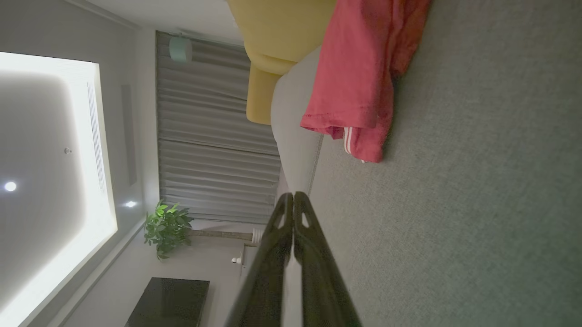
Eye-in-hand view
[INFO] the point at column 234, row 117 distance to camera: 362.7 cm
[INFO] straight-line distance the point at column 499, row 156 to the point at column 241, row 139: 384.2 cm
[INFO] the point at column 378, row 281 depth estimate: 19.3 cm
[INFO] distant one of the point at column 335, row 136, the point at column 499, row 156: The point at column 335, row 136
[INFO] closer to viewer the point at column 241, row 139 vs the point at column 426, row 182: The point at column 426, row 182
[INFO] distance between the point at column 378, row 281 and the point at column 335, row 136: 16.3 cm
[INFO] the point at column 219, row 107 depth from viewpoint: 354.0 cm
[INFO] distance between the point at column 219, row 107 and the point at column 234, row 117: 27.6 cm
